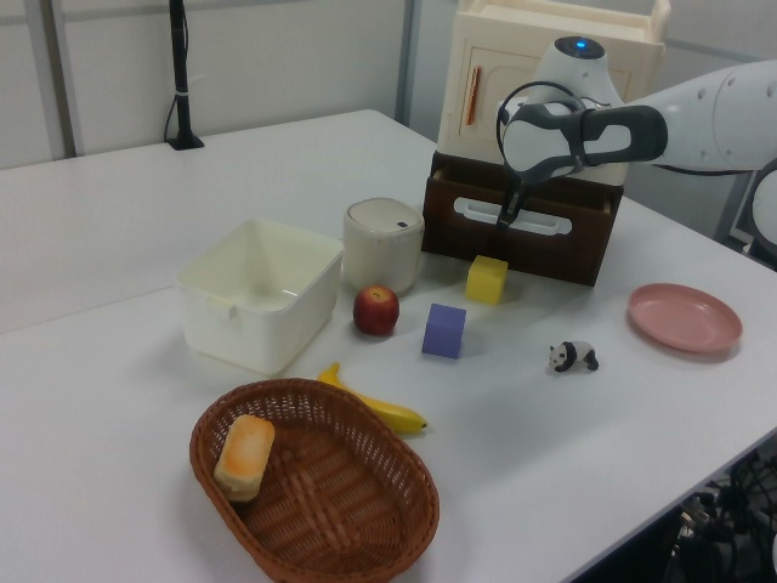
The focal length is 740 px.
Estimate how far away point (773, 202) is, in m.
0.635
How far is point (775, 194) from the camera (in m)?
0.635
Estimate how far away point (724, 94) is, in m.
0.741
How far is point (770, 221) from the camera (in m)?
0.642
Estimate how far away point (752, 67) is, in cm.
73.4
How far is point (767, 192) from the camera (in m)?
0.644
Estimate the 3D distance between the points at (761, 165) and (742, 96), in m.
0.073
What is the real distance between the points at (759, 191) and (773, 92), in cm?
10.6
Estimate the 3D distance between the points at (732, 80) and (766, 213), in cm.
17.1
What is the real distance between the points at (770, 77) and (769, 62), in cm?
3.3
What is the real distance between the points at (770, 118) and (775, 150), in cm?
3.2
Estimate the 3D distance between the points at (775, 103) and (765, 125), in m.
0.021
